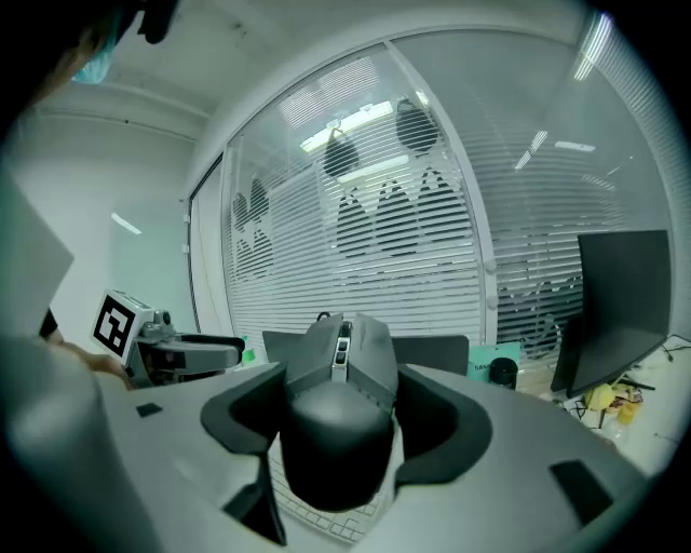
The range from the camera to pixel x=281, y=306 is 28.4 in.
Going straight from pixel x=240, y=224 to pixel x=435, y=208 covers 40.1 in.
The estimated depth of pixel x=278, y=198 from the camera is 27.8 in.
